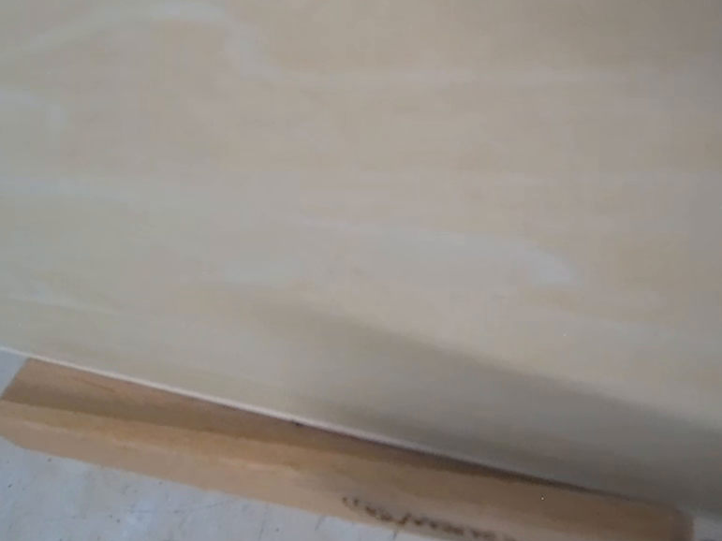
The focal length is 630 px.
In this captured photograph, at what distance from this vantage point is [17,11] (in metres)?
0.064

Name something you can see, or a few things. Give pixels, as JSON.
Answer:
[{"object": "plain tan wooden easel ledge", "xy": [330, 468]}]

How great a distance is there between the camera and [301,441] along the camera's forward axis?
155mm

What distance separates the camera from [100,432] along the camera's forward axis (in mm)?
193

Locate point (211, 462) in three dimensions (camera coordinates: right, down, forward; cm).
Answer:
(-3.6, 4.4, 17.0)

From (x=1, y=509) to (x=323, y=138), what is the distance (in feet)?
0.909

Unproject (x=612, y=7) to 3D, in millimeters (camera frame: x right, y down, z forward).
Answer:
(18, -17, 40)

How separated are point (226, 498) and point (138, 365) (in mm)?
67

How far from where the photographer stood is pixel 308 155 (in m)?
0.063

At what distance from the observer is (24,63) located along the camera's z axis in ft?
0.231

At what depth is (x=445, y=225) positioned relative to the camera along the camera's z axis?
0.207ft

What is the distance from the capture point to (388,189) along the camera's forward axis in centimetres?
6.2

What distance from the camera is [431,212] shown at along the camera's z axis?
6.2 cm
